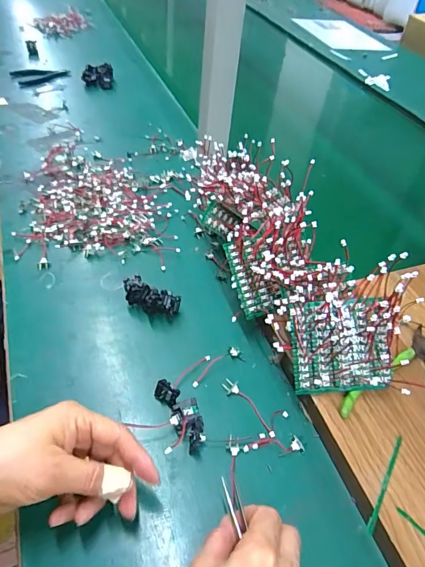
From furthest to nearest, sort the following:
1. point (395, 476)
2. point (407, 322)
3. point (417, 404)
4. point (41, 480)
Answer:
point (407, 322) > point (417, 404) > point (395, 476) > point (41, 480)

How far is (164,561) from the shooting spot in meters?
0.294

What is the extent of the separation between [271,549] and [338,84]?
1063 mm

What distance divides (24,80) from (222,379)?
79.6 cm

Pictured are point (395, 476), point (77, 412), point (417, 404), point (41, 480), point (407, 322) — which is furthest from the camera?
point (407, 322)

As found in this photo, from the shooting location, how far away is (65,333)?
0.420 m

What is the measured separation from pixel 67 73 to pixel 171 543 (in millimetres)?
913

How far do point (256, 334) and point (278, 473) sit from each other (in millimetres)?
140

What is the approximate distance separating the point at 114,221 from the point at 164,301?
0.543 feet

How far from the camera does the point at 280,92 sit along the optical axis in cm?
112.7

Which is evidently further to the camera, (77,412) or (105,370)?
(105,370)

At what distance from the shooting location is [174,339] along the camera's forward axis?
423 mm

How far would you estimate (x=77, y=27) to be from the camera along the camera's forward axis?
1071mm

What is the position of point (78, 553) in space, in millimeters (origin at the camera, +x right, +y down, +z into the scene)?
(-99, 198, 294)

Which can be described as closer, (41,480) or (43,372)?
(41,480)

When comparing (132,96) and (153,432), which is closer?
(153,432)

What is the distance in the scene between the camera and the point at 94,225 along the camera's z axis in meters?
0.524

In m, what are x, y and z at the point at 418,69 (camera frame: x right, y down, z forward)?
(0.496, -0.514, 0.962)

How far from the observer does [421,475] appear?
32.3 cm

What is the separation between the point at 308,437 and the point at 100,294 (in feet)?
0.881

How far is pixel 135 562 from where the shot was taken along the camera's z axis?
29.2 cm

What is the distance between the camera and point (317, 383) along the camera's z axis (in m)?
0.360

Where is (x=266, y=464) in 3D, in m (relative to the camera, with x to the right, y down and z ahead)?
(0.047, 0.157, 0.345)
